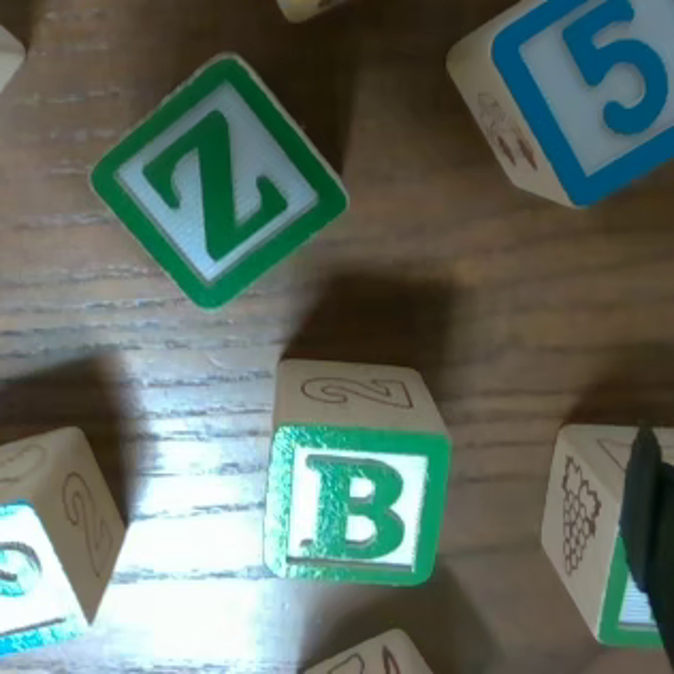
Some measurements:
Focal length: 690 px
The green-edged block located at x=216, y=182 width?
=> 3.0 cm
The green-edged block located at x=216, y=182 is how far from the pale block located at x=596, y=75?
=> 5.8 cm
